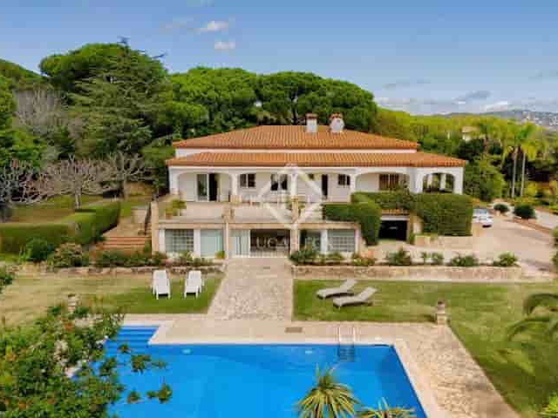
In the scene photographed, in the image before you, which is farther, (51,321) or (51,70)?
(51,70)

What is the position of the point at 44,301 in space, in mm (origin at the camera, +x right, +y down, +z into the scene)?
(-9194, 3649, 19687)

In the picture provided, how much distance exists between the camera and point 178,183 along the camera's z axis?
111ft

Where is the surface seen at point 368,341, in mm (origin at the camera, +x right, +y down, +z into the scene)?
(2773, 4123, 15288)

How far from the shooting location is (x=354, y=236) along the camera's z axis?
26174 millimetres

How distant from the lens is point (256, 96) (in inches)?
2021

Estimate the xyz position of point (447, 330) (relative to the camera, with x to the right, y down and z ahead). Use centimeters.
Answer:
(561, 404, 1632)

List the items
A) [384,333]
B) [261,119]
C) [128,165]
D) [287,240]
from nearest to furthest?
1. [384,333]
2. [287,240]
3. [128,165]
4. [261,119]

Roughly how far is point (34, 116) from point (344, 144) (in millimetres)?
28738

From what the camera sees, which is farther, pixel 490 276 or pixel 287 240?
pixel 287 240

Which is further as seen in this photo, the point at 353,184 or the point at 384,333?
the point at 353,184

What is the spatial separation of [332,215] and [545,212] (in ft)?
93.7

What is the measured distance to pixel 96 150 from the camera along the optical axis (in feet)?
140

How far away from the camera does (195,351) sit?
15224 mm

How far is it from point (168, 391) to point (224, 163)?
81.8 feet

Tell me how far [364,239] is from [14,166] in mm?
21939

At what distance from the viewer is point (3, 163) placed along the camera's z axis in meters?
30.2

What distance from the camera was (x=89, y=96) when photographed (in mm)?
49575

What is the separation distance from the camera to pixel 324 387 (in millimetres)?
10191

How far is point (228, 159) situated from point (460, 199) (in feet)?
48.3

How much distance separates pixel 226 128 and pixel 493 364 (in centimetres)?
3843

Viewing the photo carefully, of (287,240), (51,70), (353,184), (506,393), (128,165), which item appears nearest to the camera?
(506,393)

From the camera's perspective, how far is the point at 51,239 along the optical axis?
25.3 meters
